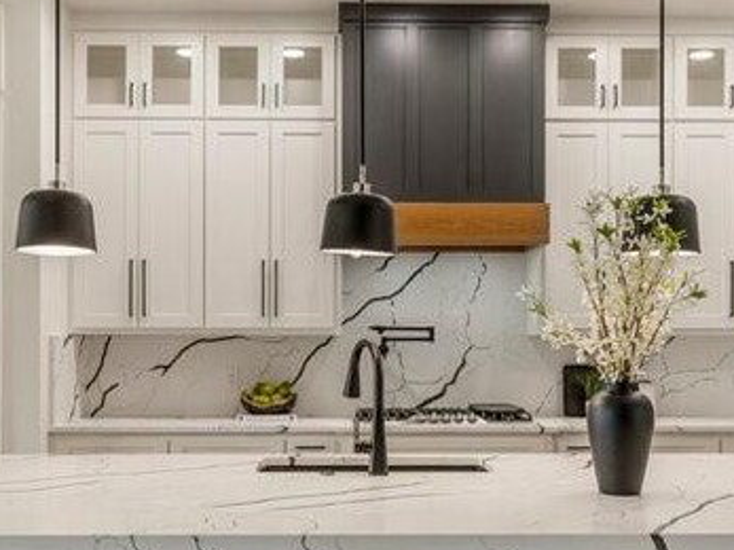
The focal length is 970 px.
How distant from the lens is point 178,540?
186 centimetres

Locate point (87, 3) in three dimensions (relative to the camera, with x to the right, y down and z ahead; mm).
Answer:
(-1261, -1227, 4372)

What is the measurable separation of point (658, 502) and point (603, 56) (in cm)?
284

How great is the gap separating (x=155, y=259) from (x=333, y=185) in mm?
892

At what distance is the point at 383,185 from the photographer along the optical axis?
14.3 feet

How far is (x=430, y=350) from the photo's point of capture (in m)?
4.83

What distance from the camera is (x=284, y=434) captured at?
424 cm

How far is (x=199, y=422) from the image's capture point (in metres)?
4.42

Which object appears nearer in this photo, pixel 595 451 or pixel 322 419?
pixel 595 451

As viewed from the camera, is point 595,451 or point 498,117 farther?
point 498,117

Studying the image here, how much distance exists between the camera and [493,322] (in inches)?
190

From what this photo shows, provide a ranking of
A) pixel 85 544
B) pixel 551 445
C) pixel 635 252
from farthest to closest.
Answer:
pixel 551 445
pixel 635 252
pixel 85 544

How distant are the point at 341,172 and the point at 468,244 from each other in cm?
67

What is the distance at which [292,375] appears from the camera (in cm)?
479

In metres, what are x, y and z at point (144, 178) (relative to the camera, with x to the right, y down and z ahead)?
(-1.03, -0.45, 4.48)

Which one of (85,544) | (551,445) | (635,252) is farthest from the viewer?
(551,445)

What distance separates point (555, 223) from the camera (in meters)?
4.51

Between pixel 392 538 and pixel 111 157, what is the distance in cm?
308

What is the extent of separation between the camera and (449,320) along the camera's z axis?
483 centimetres

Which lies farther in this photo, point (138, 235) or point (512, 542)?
point (138, 235)

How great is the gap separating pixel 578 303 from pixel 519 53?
3.86ft

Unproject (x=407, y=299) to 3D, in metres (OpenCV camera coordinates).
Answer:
(0.20, 0.12, 4.82)

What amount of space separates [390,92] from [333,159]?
0.41m
